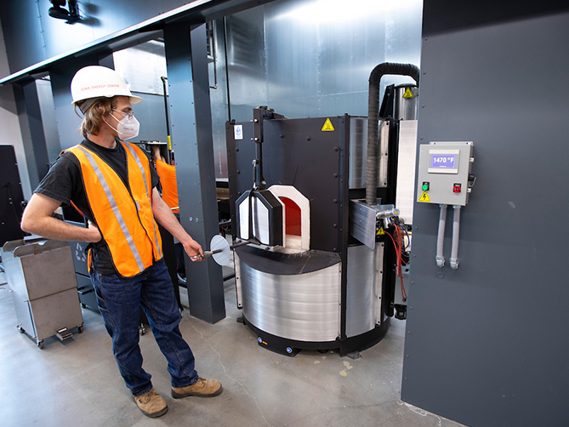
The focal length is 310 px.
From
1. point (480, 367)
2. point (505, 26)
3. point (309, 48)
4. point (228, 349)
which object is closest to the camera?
point (505, 26)

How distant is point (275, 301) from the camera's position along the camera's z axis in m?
1.99

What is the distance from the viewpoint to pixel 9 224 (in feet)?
11.3

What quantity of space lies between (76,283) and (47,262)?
0.84 feet

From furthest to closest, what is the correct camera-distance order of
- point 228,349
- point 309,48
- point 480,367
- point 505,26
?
point 309,48 > point 228,349 > point 480,367 > point 505,26

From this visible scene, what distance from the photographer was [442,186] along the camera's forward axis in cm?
124

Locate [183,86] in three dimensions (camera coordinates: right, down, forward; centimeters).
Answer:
(-71, -90, 226)

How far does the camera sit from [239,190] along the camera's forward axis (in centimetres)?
217

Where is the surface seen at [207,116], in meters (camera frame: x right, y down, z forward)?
(-0.56, -0.70, 2.31)

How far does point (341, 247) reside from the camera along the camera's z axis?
1816mm

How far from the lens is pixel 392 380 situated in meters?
1.75

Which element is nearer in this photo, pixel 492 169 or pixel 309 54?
pixel 492 169

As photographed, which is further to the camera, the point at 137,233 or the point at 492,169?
the point at 137,233

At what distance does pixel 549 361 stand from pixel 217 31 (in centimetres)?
471

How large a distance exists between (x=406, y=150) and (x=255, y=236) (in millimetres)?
1593

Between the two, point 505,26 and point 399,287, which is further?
point 399,287

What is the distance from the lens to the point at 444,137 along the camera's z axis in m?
1.28

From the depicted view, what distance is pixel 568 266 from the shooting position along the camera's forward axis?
3.64 feet

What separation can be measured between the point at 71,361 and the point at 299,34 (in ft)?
12.3

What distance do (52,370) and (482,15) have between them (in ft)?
9.86

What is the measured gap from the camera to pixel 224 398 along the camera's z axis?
171 cm

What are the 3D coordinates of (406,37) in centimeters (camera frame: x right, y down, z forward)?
(119, -170, 293)

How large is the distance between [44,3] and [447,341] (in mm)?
4271
